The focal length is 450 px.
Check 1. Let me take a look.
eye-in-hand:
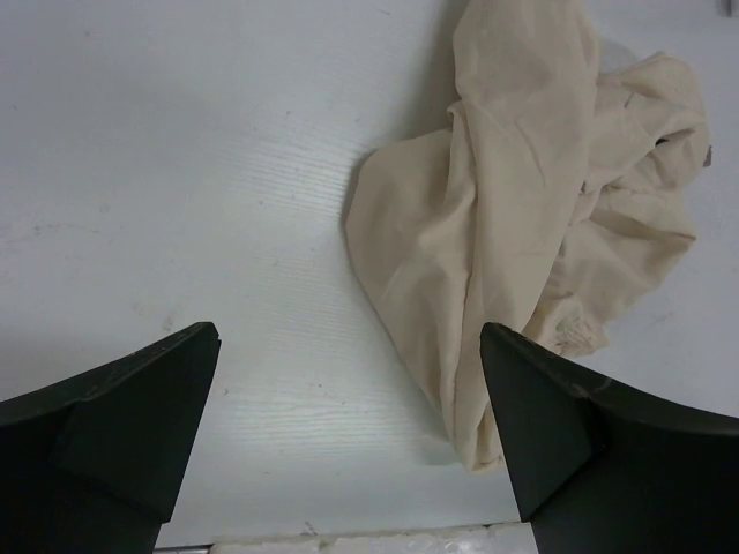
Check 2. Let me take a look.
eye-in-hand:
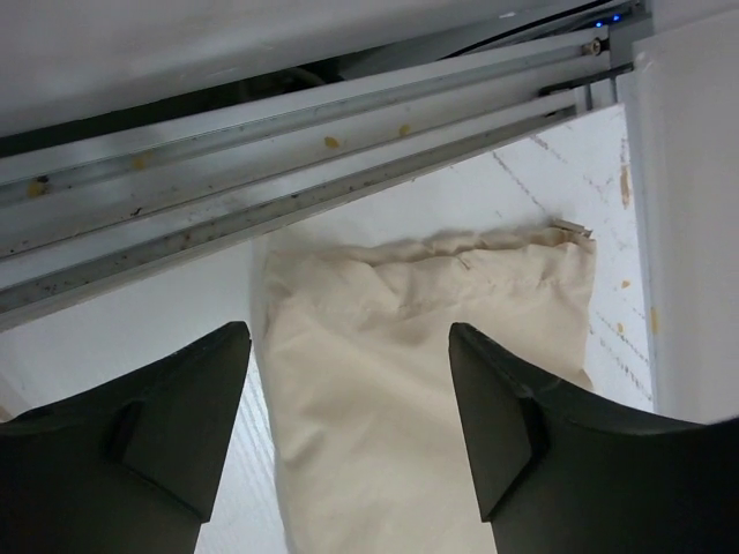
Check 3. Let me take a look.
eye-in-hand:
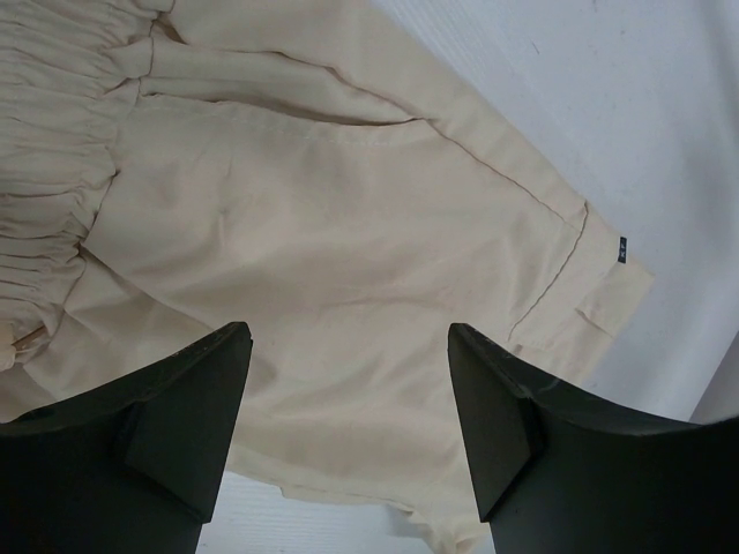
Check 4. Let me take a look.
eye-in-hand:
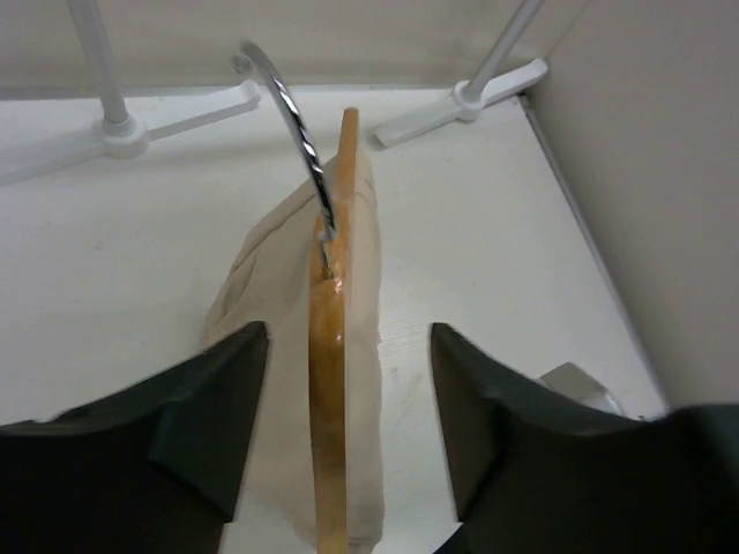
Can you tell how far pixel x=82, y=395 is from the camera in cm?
44.0 centimetres
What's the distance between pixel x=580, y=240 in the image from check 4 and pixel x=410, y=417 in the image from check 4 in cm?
40.4 centimetres
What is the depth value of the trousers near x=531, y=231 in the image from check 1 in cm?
30.2 centimetres
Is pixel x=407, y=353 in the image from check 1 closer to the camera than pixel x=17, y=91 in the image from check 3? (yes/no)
no
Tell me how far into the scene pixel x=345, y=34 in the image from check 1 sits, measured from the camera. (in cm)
34.0 centimetres
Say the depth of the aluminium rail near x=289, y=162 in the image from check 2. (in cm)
24.9 centimetres
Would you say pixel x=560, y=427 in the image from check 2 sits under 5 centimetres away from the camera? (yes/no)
no
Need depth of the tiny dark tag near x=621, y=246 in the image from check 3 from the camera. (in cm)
35.8 centimetres
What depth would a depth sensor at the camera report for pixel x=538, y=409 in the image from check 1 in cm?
10.2 centimetres
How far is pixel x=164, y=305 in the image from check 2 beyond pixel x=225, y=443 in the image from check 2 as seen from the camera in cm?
5.7 centimetres
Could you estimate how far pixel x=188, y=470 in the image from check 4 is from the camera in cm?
8.2 centimetres
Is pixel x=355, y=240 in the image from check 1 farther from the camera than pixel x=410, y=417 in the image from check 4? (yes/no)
no
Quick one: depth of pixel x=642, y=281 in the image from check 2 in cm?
35.0 centimetres
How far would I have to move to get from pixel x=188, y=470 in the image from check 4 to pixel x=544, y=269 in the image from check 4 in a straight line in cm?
65.2 centimetres
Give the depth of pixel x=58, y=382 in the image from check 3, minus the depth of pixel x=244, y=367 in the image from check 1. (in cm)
-16.4 centimetres
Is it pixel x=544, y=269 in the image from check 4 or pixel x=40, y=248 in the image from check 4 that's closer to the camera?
pixel x=40, y=248 in the image from check 4
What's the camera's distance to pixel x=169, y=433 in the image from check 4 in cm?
7.4 centimetres
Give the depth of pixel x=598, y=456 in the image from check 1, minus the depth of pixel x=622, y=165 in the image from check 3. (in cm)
-31.1 centimetres
